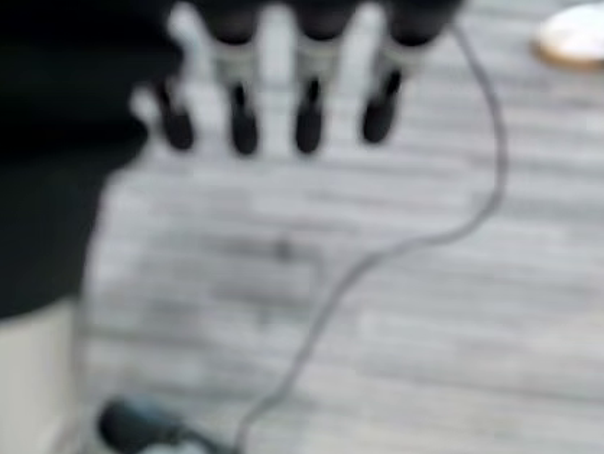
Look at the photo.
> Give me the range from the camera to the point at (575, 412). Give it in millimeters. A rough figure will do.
around 585 mm
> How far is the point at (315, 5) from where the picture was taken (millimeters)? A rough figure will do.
around 119 mm
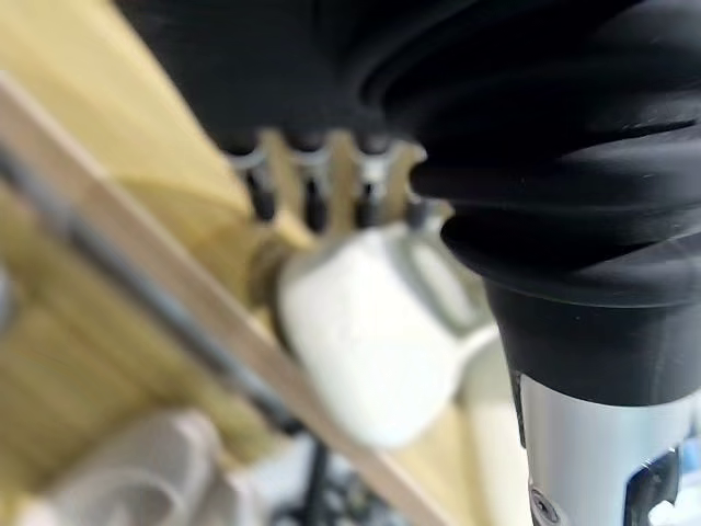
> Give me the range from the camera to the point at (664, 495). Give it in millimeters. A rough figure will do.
around 101 mm
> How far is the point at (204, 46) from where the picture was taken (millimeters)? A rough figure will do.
around 72 mm
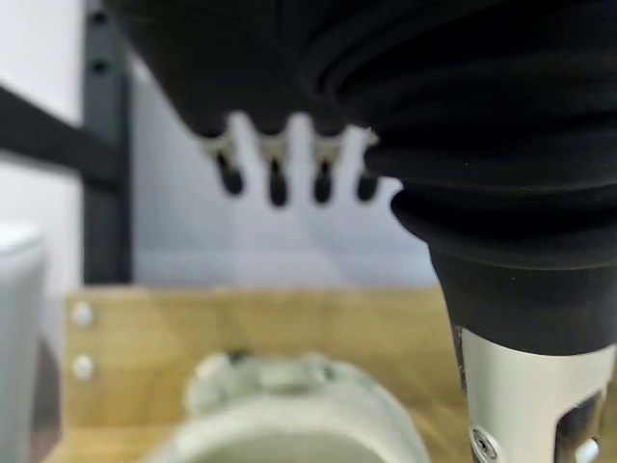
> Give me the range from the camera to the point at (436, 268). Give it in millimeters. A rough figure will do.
around 95 mm
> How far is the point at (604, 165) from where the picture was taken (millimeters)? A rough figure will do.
around 52 mm
